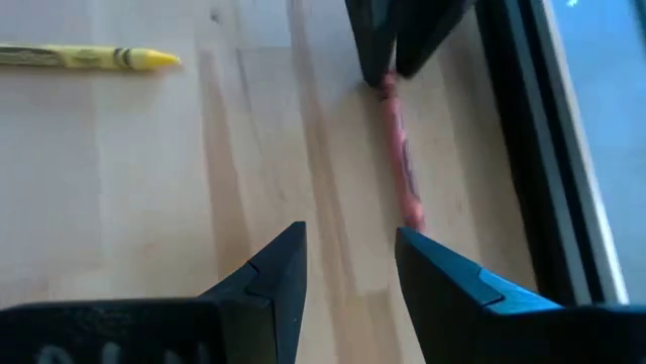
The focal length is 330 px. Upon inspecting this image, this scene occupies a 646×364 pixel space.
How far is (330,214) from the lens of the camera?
146 mm

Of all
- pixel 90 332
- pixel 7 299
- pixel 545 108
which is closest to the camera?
pixel 90 332

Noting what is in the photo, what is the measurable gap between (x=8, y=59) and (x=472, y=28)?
0.212m

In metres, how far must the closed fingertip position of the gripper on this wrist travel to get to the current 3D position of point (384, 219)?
0.042

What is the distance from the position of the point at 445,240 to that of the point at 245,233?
0.090 meters

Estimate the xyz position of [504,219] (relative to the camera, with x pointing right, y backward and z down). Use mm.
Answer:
(84, -155, 18)

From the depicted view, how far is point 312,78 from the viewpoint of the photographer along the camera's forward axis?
15.4cm

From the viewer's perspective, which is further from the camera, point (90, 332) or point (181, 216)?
point (181, 216)

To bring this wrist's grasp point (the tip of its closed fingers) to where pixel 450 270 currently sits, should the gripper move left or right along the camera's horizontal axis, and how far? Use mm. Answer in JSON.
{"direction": "right", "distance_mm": 17}

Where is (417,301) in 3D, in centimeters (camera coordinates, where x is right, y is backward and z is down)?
(2.4, -8.8, 3.2)

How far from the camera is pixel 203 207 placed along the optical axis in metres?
0.140

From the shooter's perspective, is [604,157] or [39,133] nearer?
[39,133]

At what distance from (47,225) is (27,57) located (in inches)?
2.79

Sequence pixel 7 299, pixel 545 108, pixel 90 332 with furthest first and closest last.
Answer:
pixel 545 108
pixel 7 299
pixel 90 332

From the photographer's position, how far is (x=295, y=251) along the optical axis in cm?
8.2

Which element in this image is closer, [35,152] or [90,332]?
[90,332]

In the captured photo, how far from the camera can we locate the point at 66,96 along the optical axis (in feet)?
0.458

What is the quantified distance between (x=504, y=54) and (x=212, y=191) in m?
0.153

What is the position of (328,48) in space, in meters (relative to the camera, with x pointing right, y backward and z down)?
(0.000, -0.157, -0.064)

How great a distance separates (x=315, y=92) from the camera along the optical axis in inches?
6.02

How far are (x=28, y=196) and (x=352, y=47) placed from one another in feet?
0.506

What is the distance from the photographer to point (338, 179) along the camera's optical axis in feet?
0.487

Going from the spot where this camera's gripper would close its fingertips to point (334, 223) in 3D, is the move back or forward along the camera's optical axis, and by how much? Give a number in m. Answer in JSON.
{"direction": "forward", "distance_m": 0.036}

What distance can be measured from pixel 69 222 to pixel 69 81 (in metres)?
0.061

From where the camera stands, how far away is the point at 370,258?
14.5cm

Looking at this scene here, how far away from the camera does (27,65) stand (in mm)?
139

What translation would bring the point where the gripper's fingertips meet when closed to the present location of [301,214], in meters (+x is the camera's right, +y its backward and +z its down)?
(-0.022, -0.035, -0.004)
